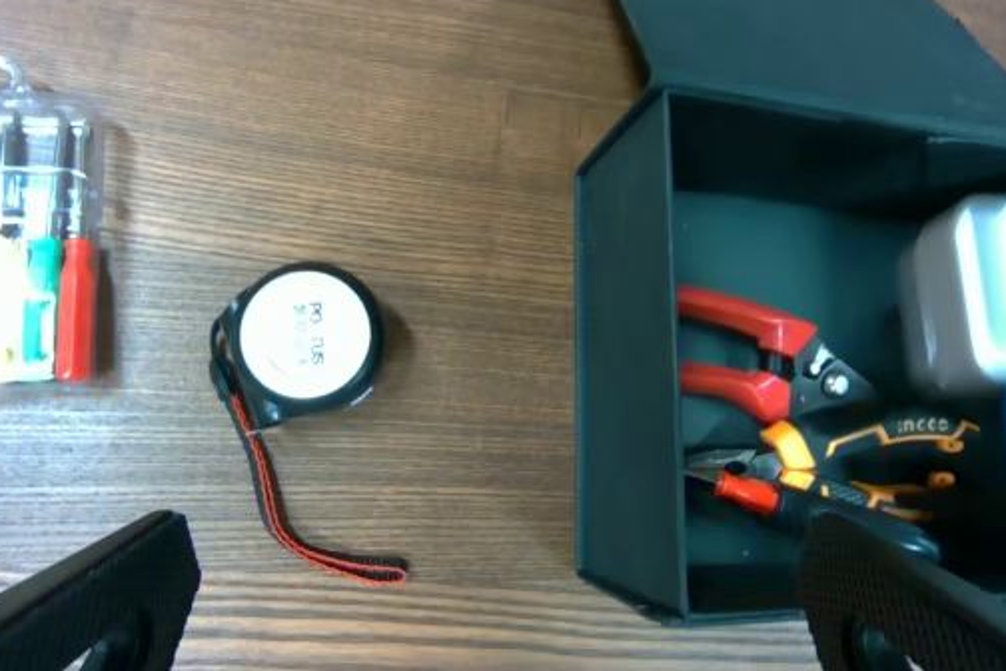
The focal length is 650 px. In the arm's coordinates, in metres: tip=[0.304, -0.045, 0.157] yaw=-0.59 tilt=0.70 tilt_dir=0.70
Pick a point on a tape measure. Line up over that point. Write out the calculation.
Tape measure: pixel (294, 340)
Going straight down, the gripper lands at: (399, 485)
Offset right in the picture: about -0.041 m
Offset up in the picture: about 0.051 m
Picture right, in the arm's axes = (cos(yaw), sin(yaw)) = (cos(-0.59), sin(-0.59)) = (0.831, -0.556)
Picture up, in the arm's axes = (-sin(yaw), cos(yaw)) = (0.556, 0.831)
Move = offset right * picture right + offset up * picture up = -0.041 * (0.831, -0.556) + 0.051 * (0.556, 0.831) = (-0.006, 0.065) m
Goal = tip + move = (0.304, -0.045) + (-0.006, 0.065) = (0.298, 0.020) m
Distance to move = sqrt((-0.006)^2 + 0.065^2) = 0.065 m
Lined up before the move (within 0.02 m)? 0.065 >= 0.02, so no
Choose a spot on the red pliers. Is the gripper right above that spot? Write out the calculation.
Red pliers: pixel (801, 382)
Going straight down, the gripper lands at: (399, 485)
Offset right in the picture: about 0.179 m
Offset up in the picture: about 0.046 m
Picture right, in the arm's axes = (cos(yaw), sin(yaw)) = (cos(-0.59), sin(-0.59)) = (0.831, -0.556)
Picture up, in the arm's axes = (-sin(yaw), cos(yaw)) = (0.556, 0.831)
Move = offset right * picture right + offset up * picture up = 0.179 * (0.831, -0.556) + 0.046 * (0.556, 0.831) = (0.174, -0.061) m
Goal = tip + move = (0.304, -0.045) + (0.174, -0.061) = (0.478, -0.106) m
Distance to move = sqrt(0.174^2 + (-0.061)^2) = 0.184 m
Lined up (within 0.02 m)? 0.184 >= 0.02, so no
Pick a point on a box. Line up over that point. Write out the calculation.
Box: pixel (831, 114)
Going straight down, the gripper lands at: (399, 485)
Offset right in the picture: about 0.152 m
Offset up in the picture: about 0.141 m
Picture right, in the arm's axes = (cos(yaw), sin(yaw)) = (cos(-0.59), sin(-0.59)) = (0.831, -0.556)
Picture up, in the arm's axes = (-sin(yaw), cos(yaw)) = (0.556, 0.831)
Move = offset right * picture right + offset up * picture up = 0.152 * (0.831, -0.556) + 0.141 * (0.556, 0.831) = (0.205, 0.033) m
Goal = tip + move = (0.304, -0.045) + (0.205, 0.033) = (0.509, -0.012) m
Distance to move = sqrt(0.205^2 + 0.033^2) = 0.208 m
Lined up before the move (within 0.02 m)? 0.208 >= 0.02, so no
